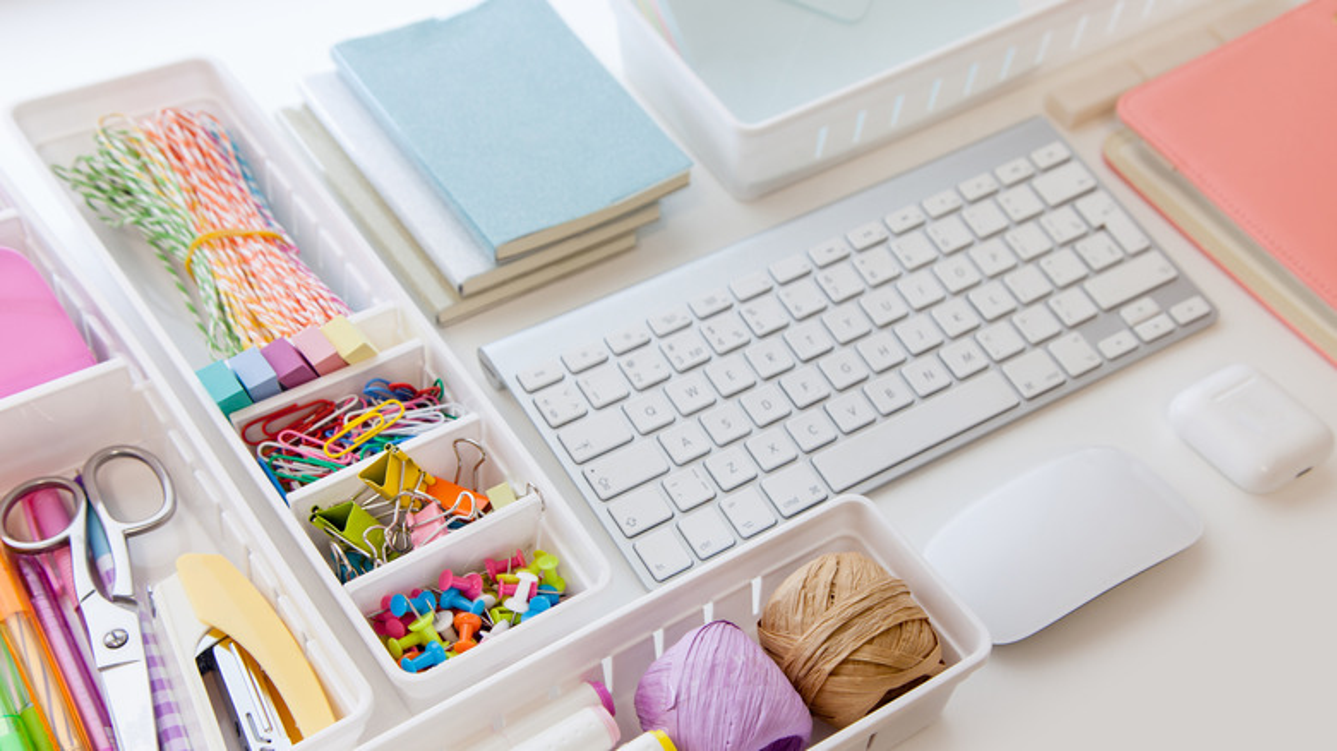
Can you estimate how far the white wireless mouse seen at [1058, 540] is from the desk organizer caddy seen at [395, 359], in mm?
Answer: 259 mm
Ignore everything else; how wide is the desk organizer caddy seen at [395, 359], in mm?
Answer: 92 mm
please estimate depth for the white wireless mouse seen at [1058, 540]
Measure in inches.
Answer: 28.3 in
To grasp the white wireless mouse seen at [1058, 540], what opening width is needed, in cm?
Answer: 5.2 cm
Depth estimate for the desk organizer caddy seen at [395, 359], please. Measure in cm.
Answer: 73.5 cm
